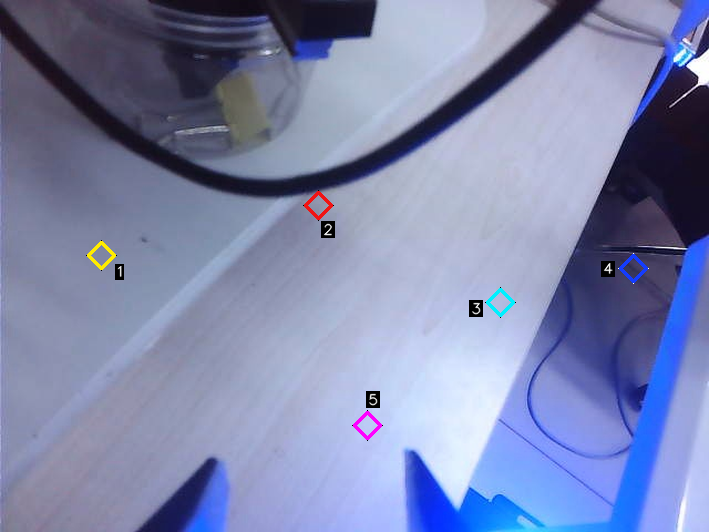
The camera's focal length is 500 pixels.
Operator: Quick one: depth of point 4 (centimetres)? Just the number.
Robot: 135.1
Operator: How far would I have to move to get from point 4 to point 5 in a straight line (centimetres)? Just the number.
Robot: 132.2
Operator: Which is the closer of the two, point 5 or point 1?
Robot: point 1
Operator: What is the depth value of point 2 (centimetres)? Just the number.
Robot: 27.8
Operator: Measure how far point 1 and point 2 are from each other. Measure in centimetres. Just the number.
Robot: 12.6
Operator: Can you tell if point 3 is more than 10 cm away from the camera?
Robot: yes
